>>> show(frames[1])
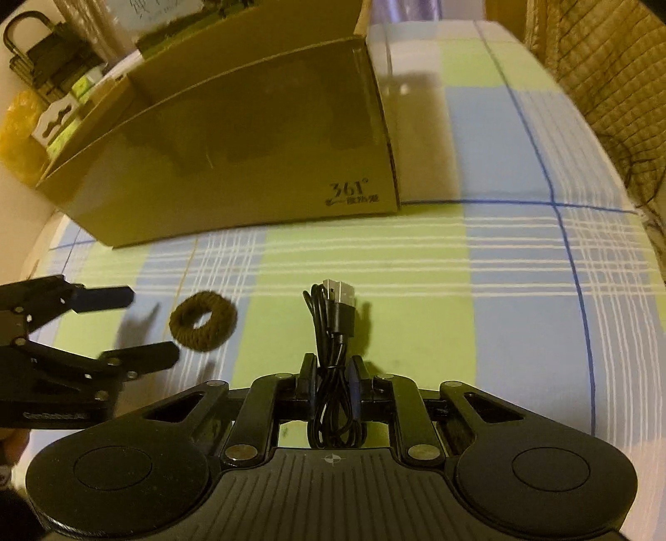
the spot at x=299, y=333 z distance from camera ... 193 mm
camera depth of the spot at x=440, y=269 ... 187 mm
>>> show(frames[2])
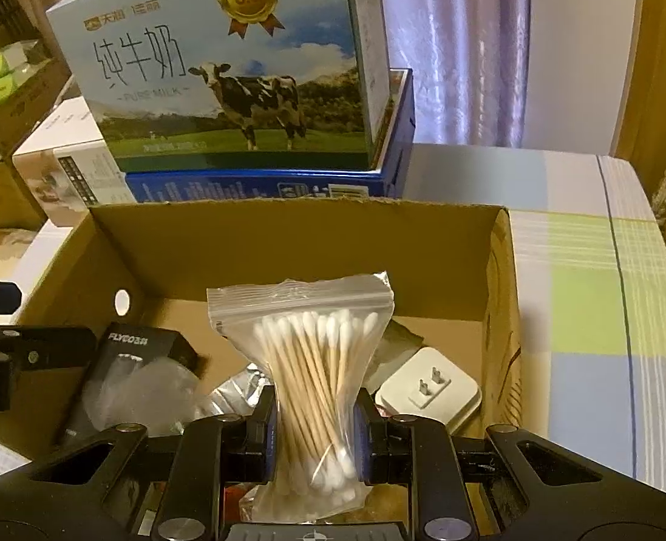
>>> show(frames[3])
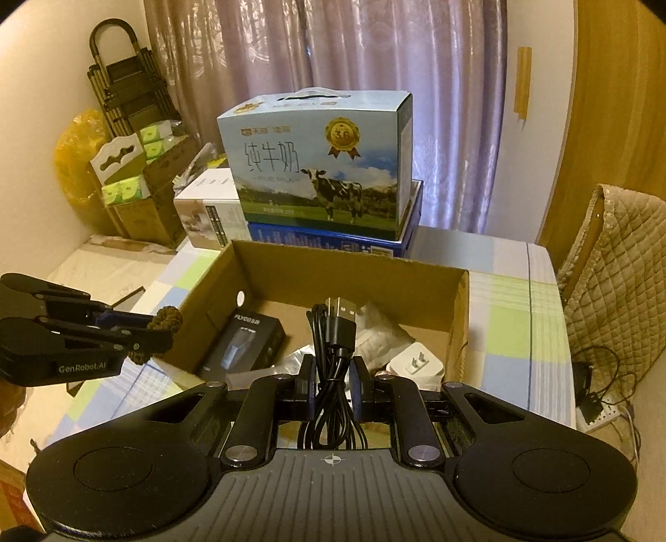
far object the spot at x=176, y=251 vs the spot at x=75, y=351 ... the spot at x=176, y=251
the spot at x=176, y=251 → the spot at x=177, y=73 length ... 1186 mm
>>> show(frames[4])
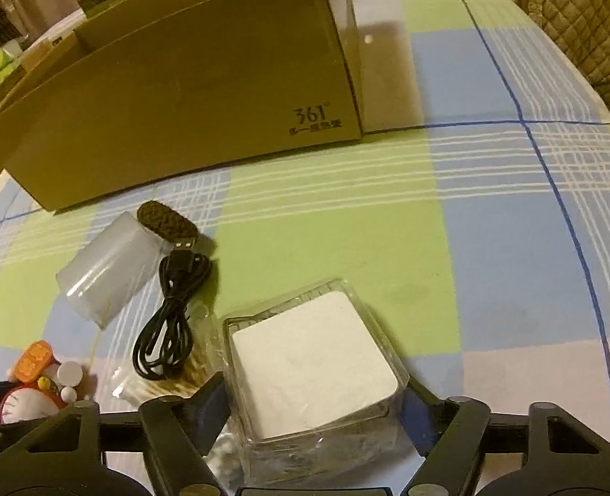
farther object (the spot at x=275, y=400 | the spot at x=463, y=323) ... the spot at x=463, y=323
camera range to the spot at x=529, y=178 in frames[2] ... 484 mm
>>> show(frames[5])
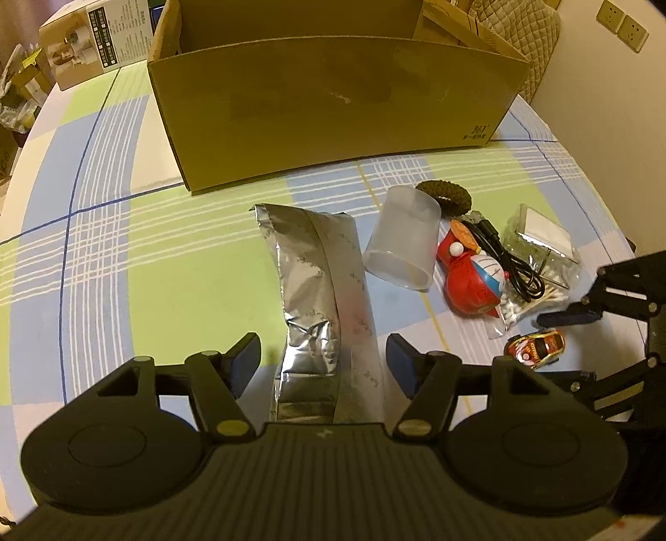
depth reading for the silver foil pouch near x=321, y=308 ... 126 mm
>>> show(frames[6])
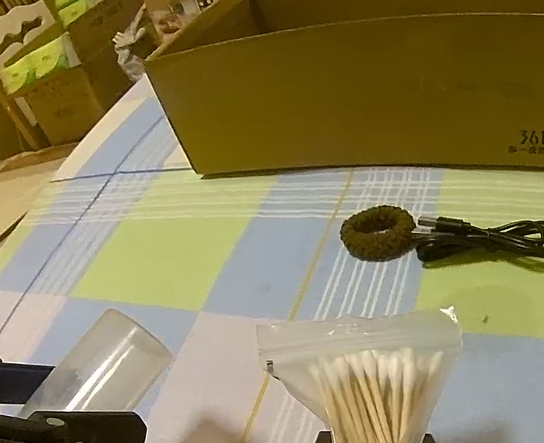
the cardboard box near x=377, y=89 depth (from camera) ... 352 mm
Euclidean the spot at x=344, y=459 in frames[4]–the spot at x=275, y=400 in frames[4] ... 32 mm
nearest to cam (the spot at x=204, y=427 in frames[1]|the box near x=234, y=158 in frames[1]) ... the spot at x=204, y=427 in frames[1]
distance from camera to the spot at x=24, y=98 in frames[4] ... 232 mm
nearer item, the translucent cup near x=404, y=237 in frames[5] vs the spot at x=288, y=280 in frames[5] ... the spot at x=288, y=280 in frames[5]
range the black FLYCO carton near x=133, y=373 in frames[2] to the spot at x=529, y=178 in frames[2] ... 456 mm
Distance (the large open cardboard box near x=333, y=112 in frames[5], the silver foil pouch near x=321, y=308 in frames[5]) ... 161 mm
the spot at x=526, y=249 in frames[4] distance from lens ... 186 mm
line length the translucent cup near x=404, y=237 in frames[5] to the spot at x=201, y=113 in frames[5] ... 164 mm
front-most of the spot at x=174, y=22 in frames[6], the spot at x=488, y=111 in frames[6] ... the spot at x=488, y=111 in frames[6]
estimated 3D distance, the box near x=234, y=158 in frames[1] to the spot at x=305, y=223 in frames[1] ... 78 mm
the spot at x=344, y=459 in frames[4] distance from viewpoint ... 119 mm
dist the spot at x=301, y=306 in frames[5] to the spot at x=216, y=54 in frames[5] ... 150 mm
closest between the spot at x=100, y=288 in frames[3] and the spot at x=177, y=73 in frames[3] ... the spot at x=100, y=288 in frames[3]
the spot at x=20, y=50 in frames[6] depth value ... 1358 mm
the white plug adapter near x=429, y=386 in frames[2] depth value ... 307 mm
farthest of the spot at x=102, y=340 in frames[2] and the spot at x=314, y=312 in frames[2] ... the spot at x=102, y=340 in frames[2]
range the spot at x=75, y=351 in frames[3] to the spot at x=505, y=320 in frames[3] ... 524 mm
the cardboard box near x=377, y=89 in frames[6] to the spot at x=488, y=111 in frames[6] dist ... 81 mm
